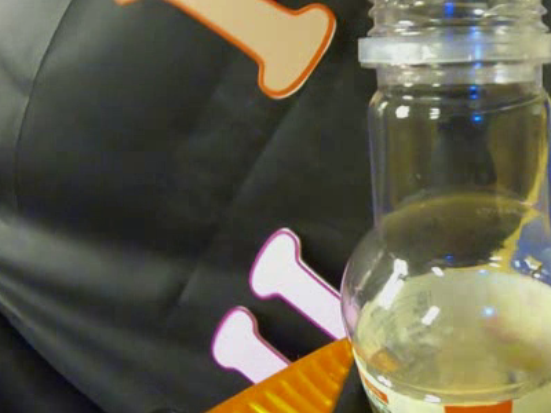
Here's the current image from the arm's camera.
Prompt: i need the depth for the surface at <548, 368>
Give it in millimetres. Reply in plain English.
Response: The surface at <548, 368> has a depth from the camera of 74 millimeters.

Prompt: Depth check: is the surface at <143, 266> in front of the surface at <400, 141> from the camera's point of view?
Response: nope

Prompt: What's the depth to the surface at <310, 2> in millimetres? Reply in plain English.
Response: From the viewpoint of this photo, the surface at <310, 2> is 453 millimeters away.

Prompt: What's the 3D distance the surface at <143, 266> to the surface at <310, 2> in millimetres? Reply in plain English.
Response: The distance from the surface at <143, 266> to the surface at <310, 2> is 489 millimeters.

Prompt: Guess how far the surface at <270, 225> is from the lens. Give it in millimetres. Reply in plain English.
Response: From where the picture was taken, the surface at <270, 225> is about 581 millimeters away.

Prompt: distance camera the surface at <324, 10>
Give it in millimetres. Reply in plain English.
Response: The surface at <324, 10> sits 449 millimeters from the camera.

